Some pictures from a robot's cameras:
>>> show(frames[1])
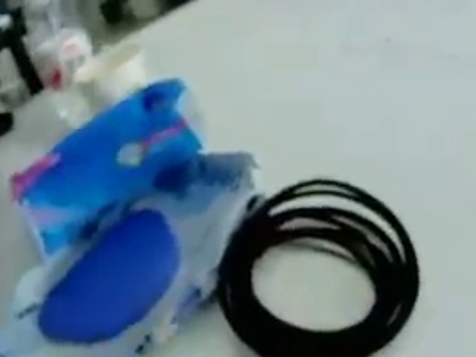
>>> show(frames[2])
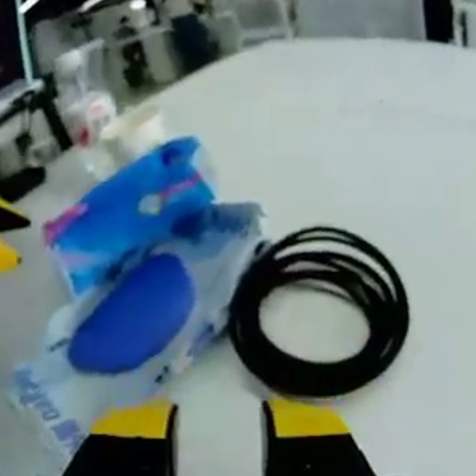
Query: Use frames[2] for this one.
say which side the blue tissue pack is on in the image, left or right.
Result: left
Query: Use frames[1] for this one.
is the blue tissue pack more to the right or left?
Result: left
